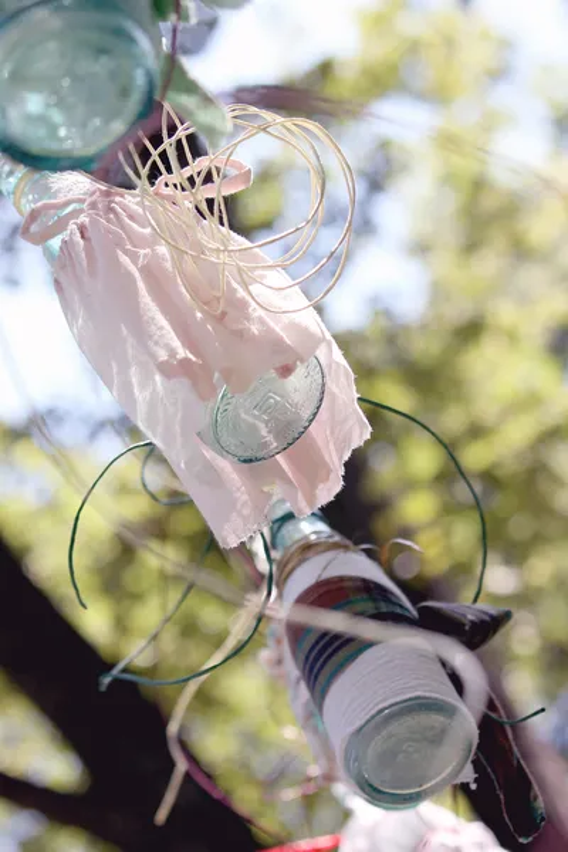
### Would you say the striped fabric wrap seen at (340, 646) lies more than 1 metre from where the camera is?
No.

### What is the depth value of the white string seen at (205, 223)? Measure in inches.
23.5 inches.

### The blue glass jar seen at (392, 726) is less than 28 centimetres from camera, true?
No.

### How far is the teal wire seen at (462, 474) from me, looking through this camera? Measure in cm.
67.8 centimetres.

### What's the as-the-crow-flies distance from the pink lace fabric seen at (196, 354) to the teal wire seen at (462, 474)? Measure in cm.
17.7 centimetres.

